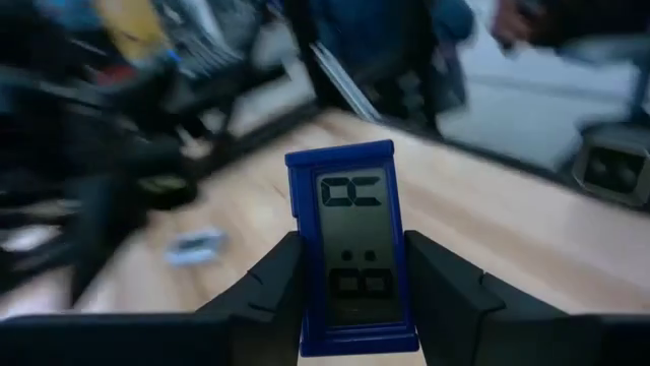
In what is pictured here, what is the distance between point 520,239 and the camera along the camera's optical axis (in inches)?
10.06

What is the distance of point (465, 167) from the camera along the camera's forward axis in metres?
0.346

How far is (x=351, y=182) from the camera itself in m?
0.095

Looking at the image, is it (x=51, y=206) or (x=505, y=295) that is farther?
(x=51, y=206)

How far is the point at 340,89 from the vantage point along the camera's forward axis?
0.529m

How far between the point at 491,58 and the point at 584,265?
2.453 m

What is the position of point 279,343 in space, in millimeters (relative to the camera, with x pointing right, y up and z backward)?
(-9, -29, -61)

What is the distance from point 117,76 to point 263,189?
0.539 metres

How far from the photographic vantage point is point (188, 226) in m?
0.420

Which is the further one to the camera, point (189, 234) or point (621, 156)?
point (189, 234)

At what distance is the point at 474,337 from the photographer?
6.2 centimetres

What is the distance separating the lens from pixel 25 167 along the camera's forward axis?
20.3 cm

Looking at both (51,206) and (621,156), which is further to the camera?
(621,156)

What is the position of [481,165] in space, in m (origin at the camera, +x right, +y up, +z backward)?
(0.159, 0.022, -0.339)

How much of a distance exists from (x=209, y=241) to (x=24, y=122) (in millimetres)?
200

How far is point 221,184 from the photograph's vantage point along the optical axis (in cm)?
48.1

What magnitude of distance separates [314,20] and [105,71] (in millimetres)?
555

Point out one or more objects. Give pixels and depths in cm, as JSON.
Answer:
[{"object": "blue clock", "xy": [351, 249], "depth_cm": 9.2}]
